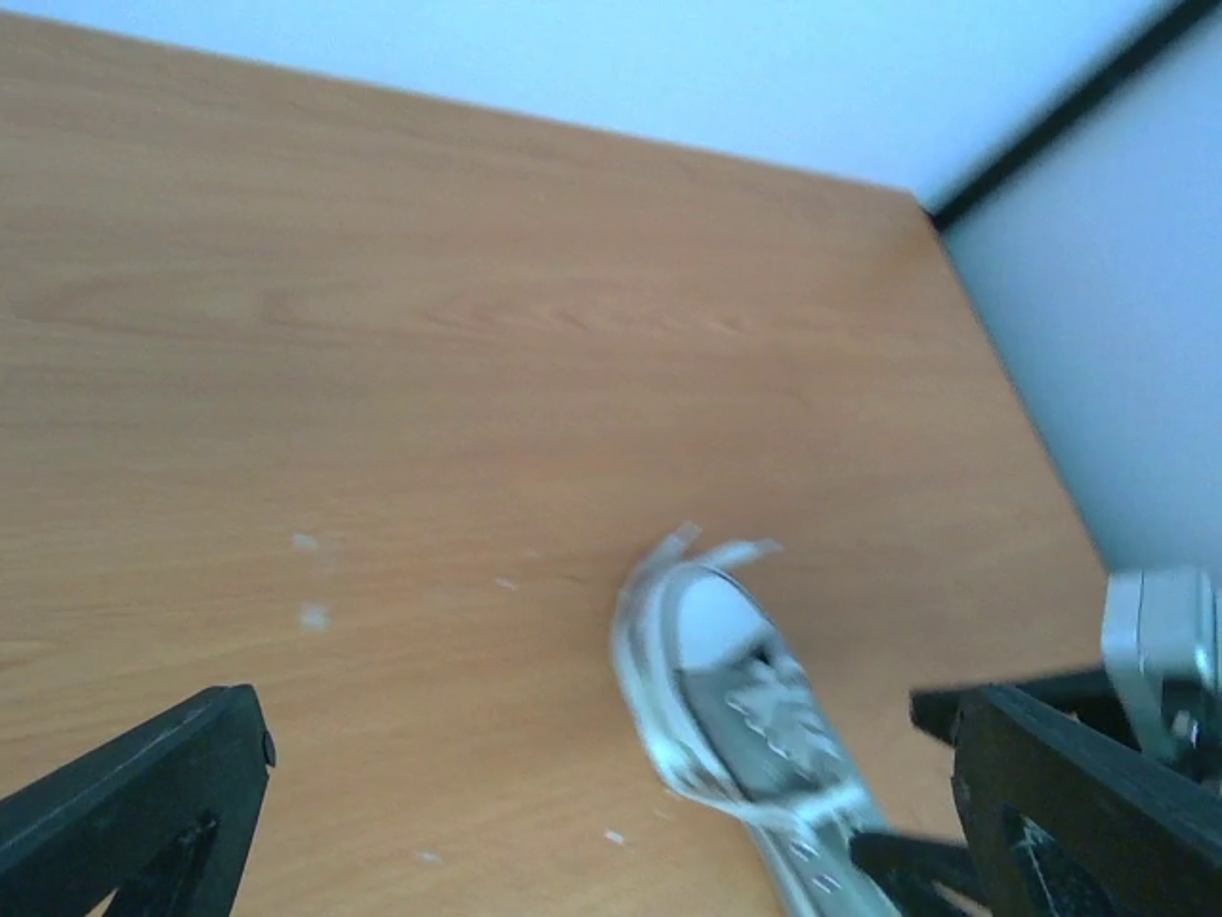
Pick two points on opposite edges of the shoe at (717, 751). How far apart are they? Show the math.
Real size: about 9.5 cm
Edge pixels: (659, 775), (821, 709)
Size in the image = sqrt((821 - 659)^2 + (775 - 709)^2) = 175 px
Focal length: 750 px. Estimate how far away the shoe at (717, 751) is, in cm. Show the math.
Distance = focal length * real size / size in the image = 750 * 9.5 / 175 = 40.7 cm
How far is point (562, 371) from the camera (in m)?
0.495
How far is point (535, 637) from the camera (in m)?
0.405
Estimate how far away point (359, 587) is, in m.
0.375
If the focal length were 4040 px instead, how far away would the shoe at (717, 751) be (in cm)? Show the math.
Distance = focal length * real size / size in the image = 4040 * 9.5 / 175 = 219.3 cm
